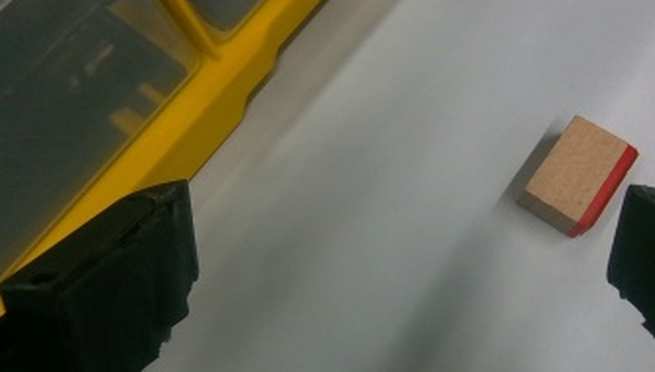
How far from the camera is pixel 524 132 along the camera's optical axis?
16.3 cm

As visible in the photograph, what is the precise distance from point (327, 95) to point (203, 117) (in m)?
0.052

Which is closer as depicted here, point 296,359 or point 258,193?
point 296,359

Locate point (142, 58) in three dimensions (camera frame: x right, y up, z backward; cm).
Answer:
(-6.1, 4.3, -14.7)

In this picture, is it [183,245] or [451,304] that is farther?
[451,304]

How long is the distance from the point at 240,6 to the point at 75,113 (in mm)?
70

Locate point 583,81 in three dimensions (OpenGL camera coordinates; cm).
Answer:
(10.4, 4.3, -16.5)

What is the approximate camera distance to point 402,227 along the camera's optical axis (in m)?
0.160

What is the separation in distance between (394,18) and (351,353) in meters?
0.144

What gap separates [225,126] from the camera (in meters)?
0.182

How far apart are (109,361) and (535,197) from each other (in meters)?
0.128

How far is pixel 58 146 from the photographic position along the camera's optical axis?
0.141m

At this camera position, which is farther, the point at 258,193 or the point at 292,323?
the point at 258,193

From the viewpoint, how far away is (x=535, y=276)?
0.473 feet

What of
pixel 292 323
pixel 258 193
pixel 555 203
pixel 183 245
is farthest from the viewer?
pixel 258 193

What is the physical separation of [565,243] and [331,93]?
111 millimetres

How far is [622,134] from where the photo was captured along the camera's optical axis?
154 millimetres

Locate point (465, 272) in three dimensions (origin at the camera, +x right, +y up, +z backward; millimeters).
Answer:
(49, -31, -150)

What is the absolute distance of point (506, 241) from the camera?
0.150 meters

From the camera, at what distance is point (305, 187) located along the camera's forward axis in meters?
0.173

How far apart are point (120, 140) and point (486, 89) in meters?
0.142

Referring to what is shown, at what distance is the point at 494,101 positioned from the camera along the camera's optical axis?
170 millimetres

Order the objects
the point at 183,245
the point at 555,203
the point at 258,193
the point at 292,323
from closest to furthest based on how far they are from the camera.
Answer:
1. the point at 183,245
2. the point at 555,203
3. the point at 292,323
4. the point at 258,193
